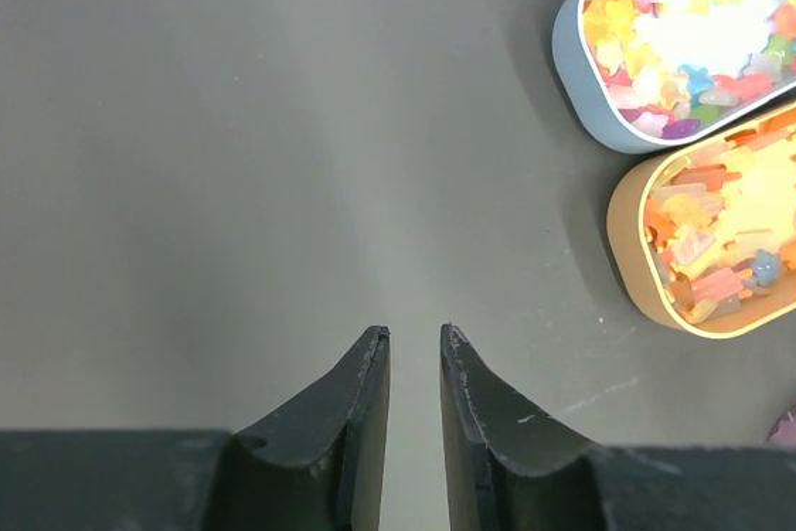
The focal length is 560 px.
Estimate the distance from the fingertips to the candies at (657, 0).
26.1 cm
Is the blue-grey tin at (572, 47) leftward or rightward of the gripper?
right
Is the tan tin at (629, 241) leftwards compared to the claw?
no
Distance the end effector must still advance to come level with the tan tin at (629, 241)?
11.8 cm
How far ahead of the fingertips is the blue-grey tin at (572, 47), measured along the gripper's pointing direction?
18.6 cm
